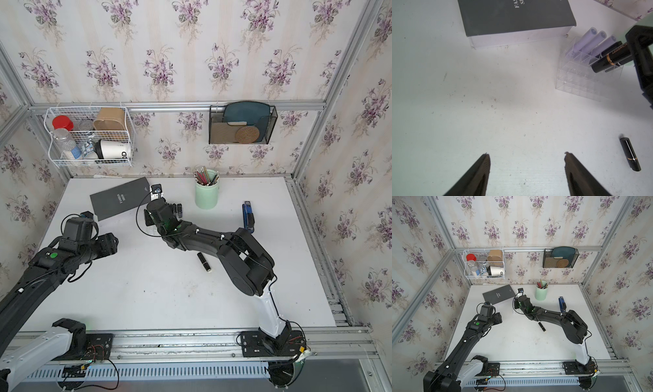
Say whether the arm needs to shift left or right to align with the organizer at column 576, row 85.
Right.
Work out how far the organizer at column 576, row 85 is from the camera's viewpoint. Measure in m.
0.303 m.
